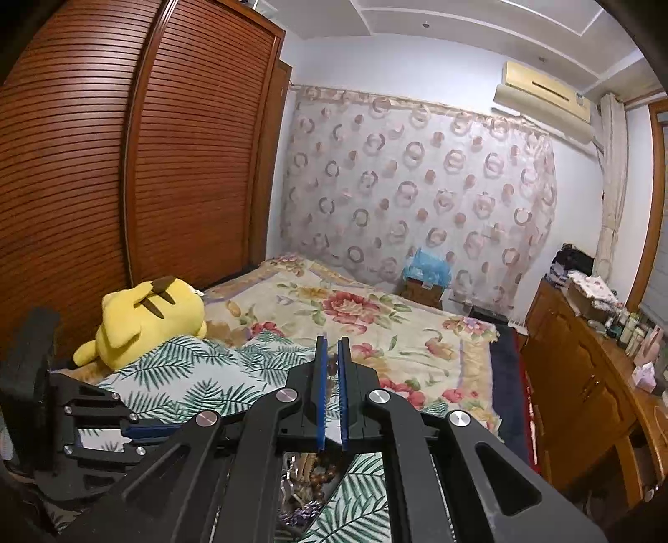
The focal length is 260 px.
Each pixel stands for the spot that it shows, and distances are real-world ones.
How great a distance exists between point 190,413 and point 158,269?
777 millimetres

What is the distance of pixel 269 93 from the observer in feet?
3.470

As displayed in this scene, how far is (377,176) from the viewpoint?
1895mm

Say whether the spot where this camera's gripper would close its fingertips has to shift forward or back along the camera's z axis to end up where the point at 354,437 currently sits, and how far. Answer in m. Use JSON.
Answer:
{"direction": "back", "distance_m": 0.065}

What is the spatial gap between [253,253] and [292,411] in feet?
5.011

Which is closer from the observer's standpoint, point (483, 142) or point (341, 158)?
point (483, 142)

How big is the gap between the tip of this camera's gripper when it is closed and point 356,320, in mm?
1035

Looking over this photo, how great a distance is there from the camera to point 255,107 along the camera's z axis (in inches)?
40.65

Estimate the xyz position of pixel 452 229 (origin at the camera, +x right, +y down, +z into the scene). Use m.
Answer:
(0.930, -0.408, 1.823)

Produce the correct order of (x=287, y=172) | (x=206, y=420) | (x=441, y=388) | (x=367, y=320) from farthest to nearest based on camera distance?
(x=287, y=172) → (x=367, y=320) → (x=441, y=388) → (x=206, y=420)

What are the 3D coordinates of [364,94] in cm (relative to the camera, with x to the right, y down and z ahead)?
(25.5, -152.3, 167.8)

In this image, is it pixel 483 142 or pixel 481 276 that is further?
pixel 481 276

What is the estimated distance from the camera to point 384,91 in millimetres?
1618

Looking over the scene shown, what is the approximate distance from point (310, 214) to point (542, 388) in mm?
2266

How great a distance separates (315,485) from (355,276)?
203.4 centimetres

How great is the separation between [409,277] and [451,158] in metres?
0.980

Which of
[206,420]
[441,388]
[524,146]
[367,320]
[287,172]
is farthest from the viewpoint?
[287,172]

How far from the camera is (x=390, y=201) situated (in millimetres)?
1928

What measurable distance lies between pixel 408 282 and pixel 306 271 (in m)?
0.807

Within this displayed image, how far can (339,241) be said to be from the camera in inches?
86.53

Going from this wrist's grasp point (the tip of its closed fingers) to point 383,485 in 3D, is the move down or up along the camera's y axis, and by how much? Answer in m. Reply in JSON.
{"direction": "down", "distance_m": 0.236}

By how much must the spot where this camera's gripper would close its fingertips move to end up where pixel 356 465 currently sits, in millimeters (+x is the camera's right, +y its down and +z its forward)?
(32, 217, 160)

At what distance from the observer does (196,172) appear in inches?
35.01

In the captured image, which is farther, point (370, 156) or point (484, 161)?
point (370, 156)

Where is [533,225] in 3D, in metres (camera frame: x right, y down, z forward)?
(1.530, -0.431, 1.483)

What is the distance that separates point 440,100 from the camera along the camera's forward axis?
1489mm

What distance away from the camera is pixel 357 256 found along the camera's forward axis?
218.0 cm
